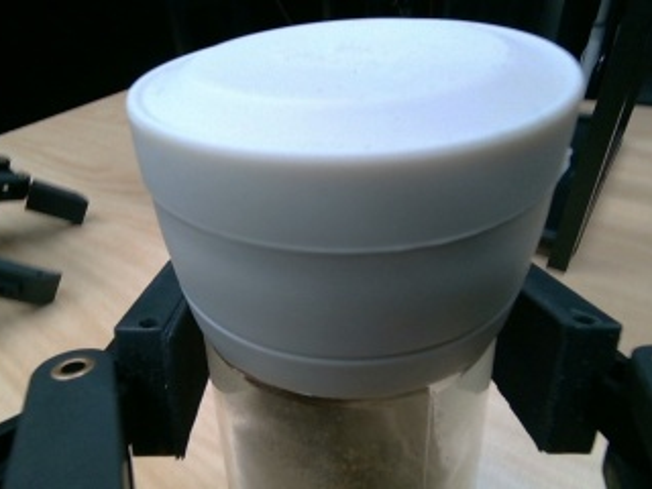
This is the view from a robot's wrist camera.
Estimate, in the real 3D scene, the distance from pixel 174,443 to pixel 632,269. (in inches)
around 10.2 in
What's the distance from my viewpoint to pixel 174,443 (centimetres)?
around 7.3 cm
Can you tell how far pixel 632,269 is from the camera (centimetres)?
around 24.7 cm
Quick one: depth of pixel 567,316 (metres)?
around 0.073 m
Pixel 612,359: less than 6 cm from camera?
no
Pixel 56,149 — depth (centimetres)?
around 41.7 cm
